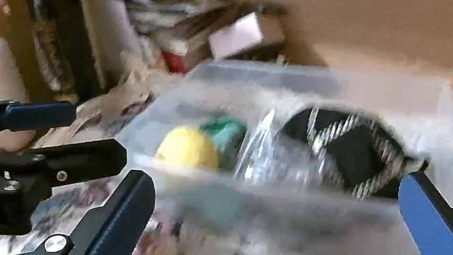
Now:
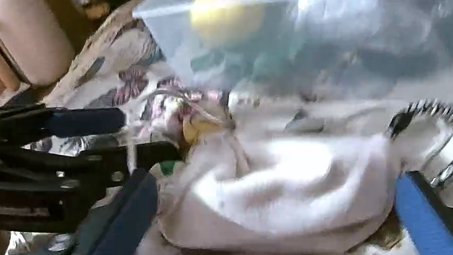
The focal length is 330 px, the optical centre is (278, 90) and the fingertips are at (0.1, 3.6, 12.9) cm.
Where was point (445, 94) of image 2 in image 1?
[351, 253]
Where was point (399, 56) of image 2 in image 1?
[318, 224]
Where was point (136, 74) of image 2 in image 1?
[100, 183]
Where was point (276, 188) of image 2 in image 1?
out of view
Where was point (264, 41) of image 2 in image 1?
[215, 192]
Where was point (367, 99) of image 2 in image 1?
[289, 251]
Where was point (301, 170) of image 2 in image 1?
out of view
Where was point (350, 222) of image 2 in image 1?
out of view
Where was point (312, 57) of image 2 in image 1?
[251, 210]
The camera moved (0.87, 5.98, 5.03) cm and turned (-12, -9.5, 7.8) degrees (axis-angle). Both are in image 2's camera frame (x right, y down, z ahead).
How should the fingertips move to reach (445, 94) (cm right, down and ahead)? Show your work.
In image 1: (351, 253)
Lens distortion: too large to triangulate
Depth ≈ 15.7 cm
Right of the camera ≈ 8.8 cm
Down from the camera ≈ 0.2 cm
From the fingertips = (right, down, depth) - fingertips = (8.8, 0.2, 15.7) - (0.1, 3.6, 12.9) = (8.7, -3.4, 2.8) cm
Between the fingers? no
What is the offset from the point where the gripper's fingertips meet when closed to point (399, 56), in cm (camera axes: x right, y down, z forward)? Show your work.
In image 1: (318, 224)
Lens distortion: too large to triangulate
Depth ≈ 15.0 cm
Right of the camera ≈ 5.8 cm
Down from the camera ≈ -1.7 cm
From the fingertips = (right, down, depth) - fingertips = (5.8, -1.7, 15.0) - (0.1, 3.6, 12.9) = (5.7, -5.3, 2.1) cm
Between the fingers? no
